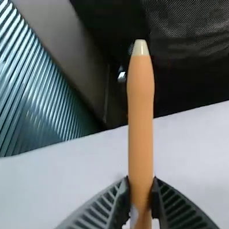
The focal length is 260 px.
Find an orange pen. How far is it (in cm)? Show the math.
Location: (141, 109)
Endpoints: (128, 158), (153, 158)
Span in pixels = 153 - 128 = 25 px
Physical span ≈ 1.2 cm
Depth = focal length · physical span / span in pixels = 260 · 1.2 / 25 = 12.5 cm
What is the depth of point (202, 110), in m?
0.561
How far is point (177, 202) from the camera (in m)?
0.110
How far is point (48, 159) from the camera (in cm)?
64.7
